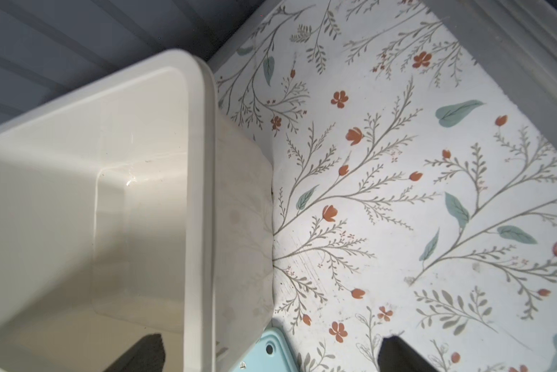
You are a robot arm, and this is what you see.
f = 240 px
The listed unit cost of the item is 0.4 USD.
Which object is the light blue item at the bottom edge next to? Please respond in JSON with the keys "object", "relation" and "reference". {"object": "light blue item", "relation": "next to", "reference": "white plastic bin"}
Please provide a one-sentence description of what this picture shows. The picture shows an empty white plastic bin on a pale surface with a floral pattern, with part of a light blue object beside it and dark gripper tips at the bottom edge.
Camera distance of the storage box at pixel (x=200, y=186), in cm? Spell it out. Thirteen centimetres
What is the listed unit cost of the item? The listed unit cost of the item is 0.4 USD.
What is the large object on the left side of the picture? It is an empty, open white plastic bin.
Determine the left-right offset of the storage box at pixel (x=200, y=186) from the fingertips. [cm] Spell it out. Left by four centimetres
